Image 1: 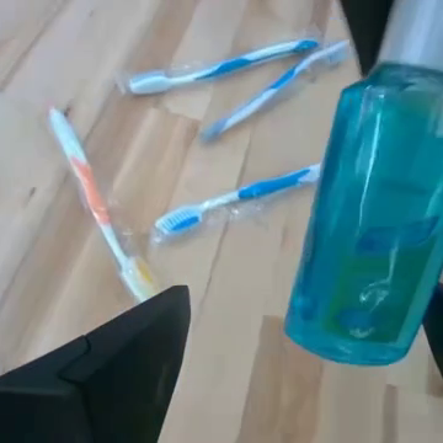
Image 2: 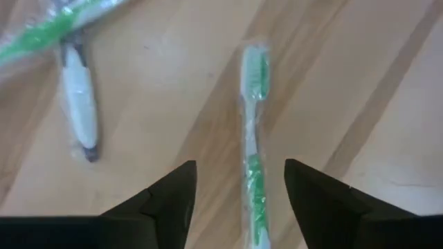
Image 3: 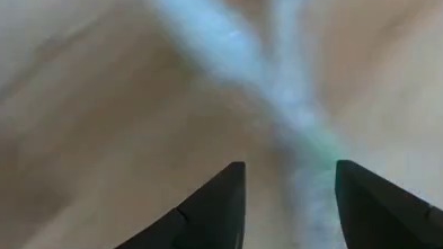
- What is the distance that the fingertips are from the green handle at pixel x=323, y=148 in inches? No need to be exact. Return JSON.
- {"estimate_in": 1}
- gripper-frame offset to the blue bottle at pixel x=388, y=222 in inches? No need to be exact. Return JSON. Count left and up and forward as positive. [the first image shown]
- {"left_in": -1, "up_in": 1, "forward_in": -1}
